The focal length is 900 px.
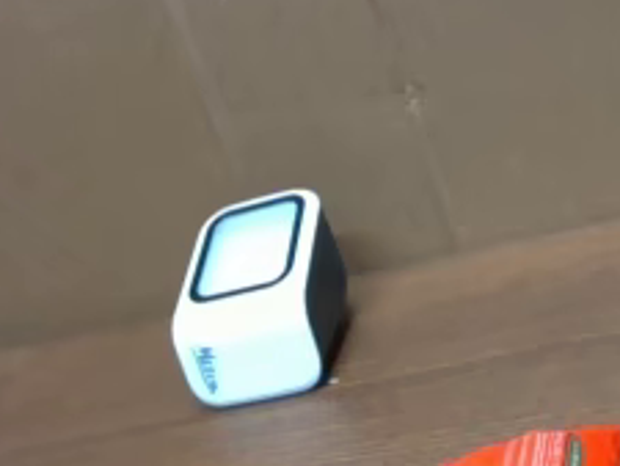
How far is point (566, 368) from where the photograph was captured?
46.0cm

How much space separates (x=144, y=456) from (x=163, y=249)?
0.752ft

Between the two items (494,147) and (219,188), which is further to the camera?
(219,188)

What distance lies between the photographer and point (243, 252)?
0.58 metres

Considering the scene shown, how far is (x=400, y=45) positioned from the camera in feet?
2.01

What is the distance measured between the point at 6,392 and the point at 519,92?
0.46m

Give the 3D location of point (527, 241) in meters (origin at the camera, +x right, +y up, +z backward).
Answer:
(0.157, -0.006, -0.628)

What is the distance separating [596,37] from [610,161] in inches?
3.37

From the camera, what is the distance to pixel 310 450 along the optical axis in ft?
1.59

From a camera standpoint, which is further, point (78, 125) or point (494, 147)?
point (78, 125)

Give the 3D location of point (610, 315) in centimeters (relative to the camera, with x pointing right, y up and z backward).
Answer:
(17.2, -4.7, -49.2)

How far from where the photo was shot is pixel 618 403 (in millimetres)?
414

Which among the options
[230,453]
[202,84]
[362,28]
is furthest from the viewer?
[202,84]

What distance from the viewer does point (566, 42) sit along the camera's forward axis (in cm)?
57.4

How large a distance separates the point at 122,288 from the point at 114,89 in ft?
0.56

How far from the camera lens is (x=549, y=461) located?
1.093 feet

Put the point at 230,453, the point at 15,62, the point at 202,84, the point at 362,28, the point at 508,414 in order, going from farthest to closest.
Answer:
the point at 15,62
the point at 202,84
the point at 362,28
the point at 230,453
the point at 508,414

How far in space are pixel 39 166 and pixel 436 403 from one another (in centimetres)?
41.6

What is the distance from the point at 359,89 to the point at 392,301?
0.15 meters

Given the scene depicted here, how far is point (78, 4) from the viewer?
2.220 feet

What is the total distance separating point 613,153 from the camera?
59.3 cm

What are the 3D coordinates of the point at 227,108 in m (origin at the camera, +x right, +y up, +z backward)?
(-0.057, 0.090, -0.674)

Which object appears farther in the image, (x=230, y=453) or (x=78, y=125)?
(x=78, y=125)
